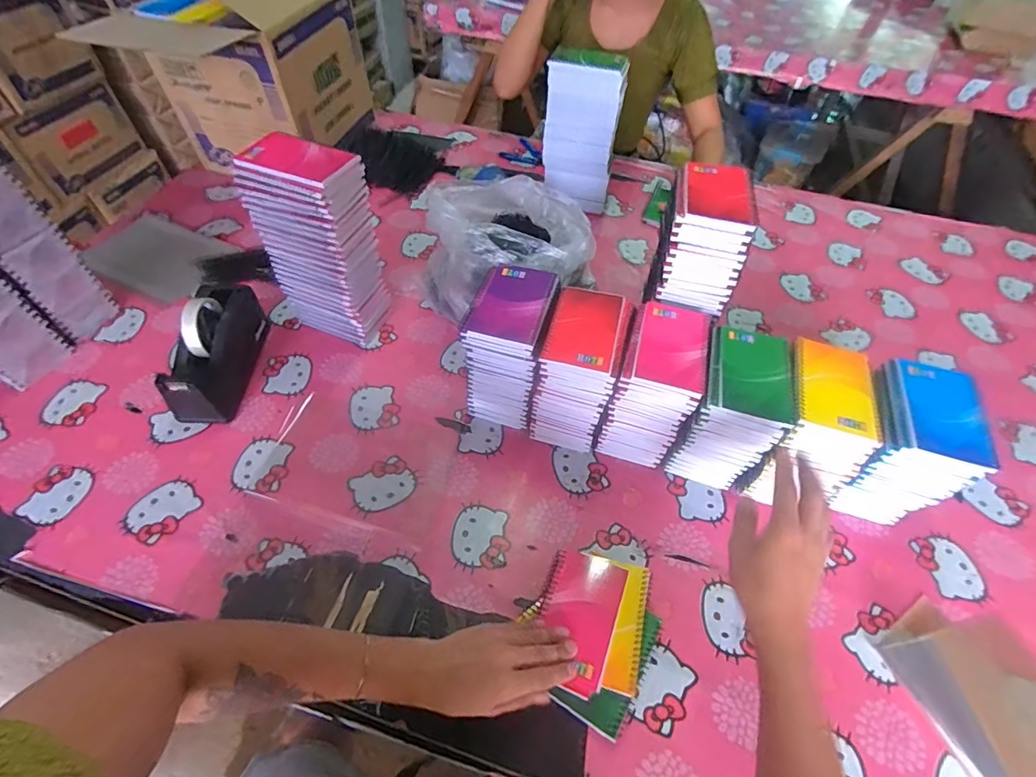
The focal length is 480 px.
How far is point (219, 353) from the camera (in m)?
0.671
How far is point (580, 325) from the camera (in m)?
0.583
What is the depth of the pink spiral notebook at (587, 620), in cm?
53.7
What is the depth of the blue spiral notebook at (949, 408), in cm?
53.9
